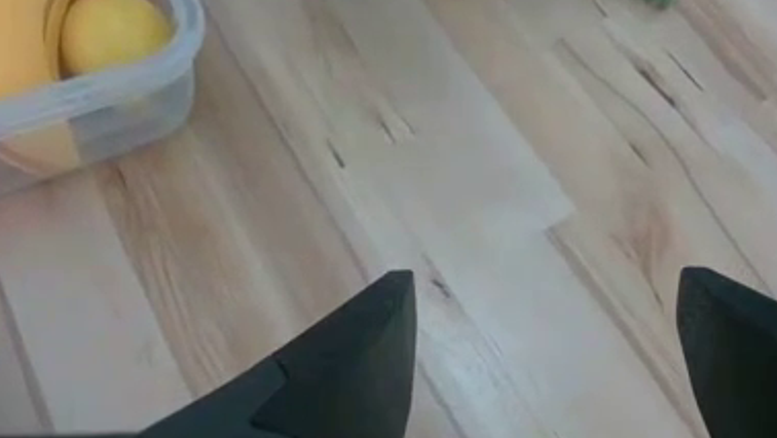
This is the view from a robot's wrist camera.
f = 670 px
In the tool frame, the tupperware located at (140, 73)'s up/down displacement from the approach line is 1 centimetre up.
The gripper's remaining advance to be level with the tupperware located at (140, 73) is 13 centimetres.
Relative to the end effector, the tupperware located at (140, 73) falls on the left.
